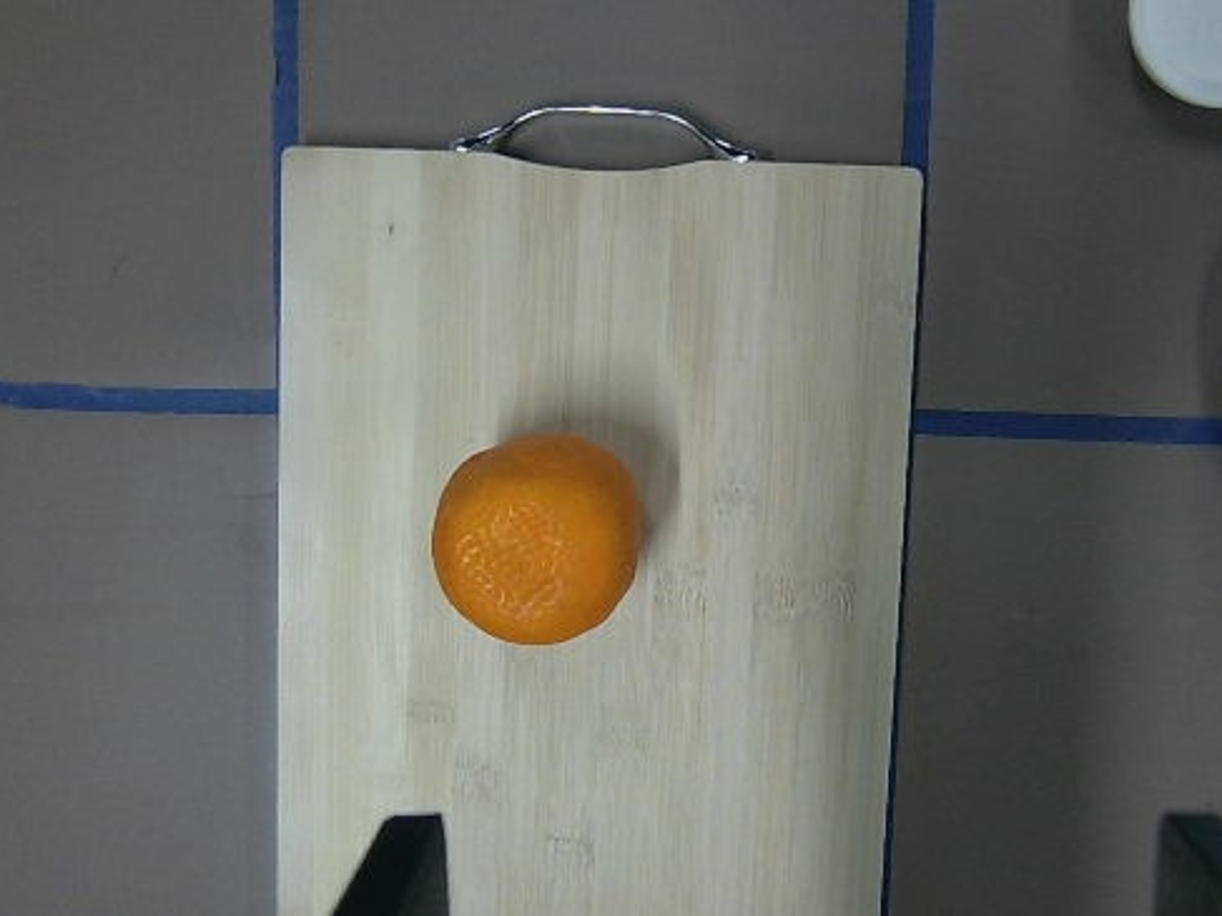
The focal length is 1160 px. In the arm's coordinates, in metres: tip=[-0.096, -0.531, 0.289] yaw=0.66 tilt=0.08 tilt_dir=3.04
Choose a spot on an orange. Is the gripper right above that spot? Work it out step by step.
Orange: pixel (538, 540)
Spot straight below the gripper: (786, 535)
Error right in the image: about -0.082 m
Error up in the image: about 0.009 m
Image right, in the arm's axes = (cos(yaw), sin(yaw)) = (cos(0.66), sin(0.66)) = (0.790, 0.613)
Image up, in the arm's axes = (-sin(yaw), cos(yaw)) = (-0.613, 0.790)
Move = error right * image right + error up * image up = -0.082 * (0.790, 0.613) + 0.009 * (-0.613, 0.790) = (-0.070, -0.043) m
Goal = tip + move = (-0.096, -0.531) + (-0.070, -0.043) = (-0.166, -0.574) m
Length of the move = sqrt((-0.070)^2 + (-0.043)^2) = 0.082 m
Lined up (within 0.02 m)? 0.082 >= 0.02, so no
